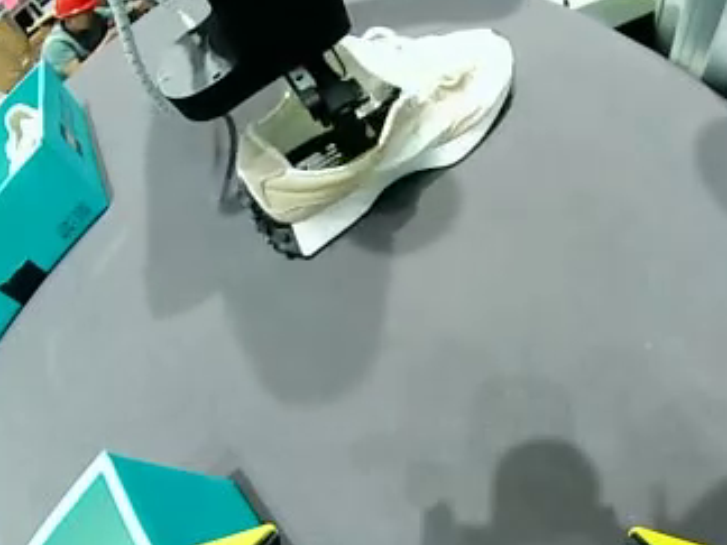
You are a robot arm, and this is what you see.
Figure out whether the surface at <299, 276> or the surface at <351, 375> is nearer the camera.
surface at <351, 375>

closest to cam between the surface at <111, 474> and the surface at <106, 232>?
surface at <111, 474>

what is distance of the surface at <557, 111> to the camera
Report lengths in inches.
16.8

